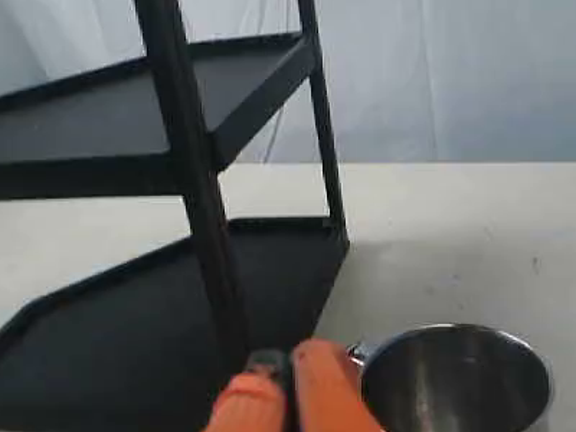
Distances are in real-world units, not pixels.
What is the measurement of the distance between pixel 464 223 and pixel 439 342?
0.275m

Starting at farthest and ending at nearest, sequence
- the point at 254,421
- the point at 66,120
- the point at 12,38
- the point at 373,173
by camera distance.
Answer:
1. the point at 12,38
2. the point at 373,173
3. the point at 66,120
4. the point at 254,421

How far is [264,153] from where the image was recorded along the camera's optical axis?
91.1cm

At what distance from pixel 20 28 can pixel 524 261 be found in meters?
0.779

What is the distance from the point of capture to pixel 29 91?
1.632ft

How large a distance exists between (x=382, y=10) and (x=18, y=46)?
1.814ft

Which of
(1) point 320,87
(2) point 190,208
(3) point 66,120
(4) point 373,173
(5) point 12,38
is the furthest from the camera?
(5) point 12,38

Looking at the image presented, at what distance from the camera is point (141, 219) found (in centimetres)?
74.4

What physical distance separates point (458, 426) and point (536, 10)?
1.542ft

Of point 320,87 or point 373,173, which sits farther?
point 373,173

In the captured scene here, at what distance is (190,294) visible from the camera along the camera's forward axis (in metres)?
0.574

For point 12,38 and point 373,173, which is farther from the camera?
point 12,38

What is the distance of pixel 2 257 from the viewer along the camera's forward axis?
0.731 meters

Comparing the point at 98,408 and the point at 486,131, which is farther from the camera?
the point at 486,131

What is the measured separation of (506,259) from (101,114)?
320 millimetres

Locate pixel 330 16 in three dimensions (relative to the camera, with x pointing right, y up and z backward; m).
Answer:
(0.047, 0.222, -0.790)

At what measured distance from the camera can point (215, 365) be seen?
0.483 metres

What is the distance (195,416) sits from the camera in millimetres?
440

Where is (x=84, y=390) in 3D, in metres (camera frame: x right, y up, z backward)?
(-0.139, -0.119, -0.488)

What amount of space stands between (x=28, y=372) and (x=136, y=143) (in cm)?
25.4

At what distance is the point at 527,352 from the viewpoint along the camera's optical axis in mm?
324

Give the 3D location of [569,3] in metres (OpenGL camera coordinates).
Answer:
(0.265, 0.200, -0.667)

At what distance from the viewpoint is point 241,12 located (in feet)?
2.824
